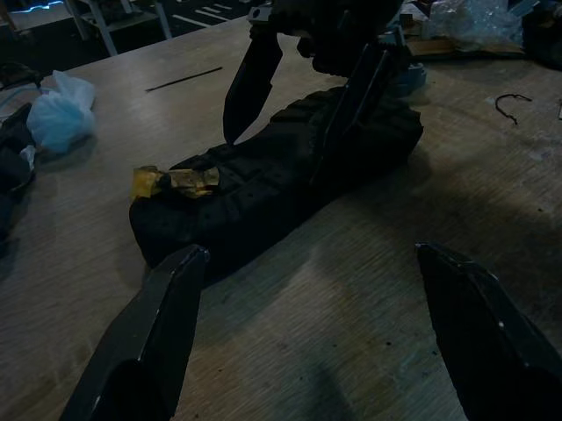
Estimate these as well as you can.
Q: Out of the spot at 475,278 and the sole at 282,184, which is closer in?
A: The spot at 475,278.
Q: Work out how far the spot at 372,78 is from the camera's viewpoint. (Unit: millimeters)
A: 184 mm.
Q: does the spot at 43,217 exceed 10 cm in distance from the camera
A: Yes.
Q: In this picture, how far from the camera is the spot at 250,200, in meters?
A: 0.190 m.
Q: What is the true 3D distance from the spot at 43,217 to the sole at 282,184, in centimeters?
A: 18.7 cm.
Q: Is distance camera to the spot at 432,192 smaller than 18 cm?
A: No.
